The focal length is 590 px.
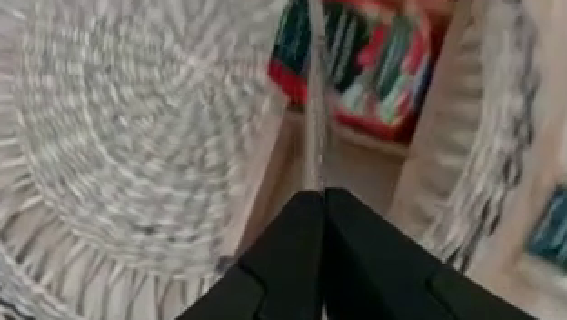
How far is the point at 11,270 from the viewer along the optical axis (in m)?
0.35

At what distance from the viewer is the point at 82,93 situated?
0.36 m

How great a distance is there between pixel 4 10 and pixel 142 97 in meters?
0.12

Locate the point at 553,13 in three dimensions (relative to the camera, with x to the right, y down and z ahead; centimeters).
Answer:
(15.5, -8.4, 33.6)

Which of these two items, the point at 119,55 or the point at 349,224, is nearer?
the point at 349,224

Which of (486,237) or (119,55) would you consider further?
(119,55)

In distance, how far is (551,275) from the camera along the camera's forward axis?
0.31 meters

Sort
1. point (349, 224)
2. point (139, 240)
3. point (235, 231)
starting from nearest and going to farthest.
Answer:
point (349, 224), point (235, 231), point (139, 240)

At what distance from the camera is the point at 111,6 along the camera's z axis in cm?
36.9

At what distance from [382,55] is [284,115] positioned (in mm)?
56

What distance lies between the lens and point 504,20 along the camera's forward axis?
335mm

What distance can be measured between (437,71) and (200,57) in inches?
5.64

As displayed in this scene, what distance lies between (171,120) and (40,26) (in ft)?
0.37

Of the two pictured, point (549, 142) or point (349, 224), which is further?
point (549, 142)

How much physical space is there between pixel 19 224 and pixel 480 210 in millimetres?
267

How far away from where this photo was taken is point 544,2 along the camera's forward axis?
33.8 cm

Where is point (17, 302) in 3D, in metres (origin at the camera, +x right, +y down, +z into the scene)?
(-0.155, 0.082, 0.344)

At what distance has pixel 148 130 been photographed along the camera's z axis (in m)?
0.35

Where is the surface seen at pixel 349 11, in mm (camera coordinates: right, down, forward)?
(31, -70, 276)

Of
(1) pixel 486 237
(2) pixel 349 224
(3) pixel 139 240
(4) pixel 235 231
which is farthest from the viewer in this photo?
(3) pixel 139 240

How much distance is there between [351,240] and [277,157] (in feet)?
0.74

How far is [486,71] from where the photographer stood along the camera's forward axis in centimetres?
33.1

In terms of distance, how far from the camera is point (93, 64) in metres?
0.36
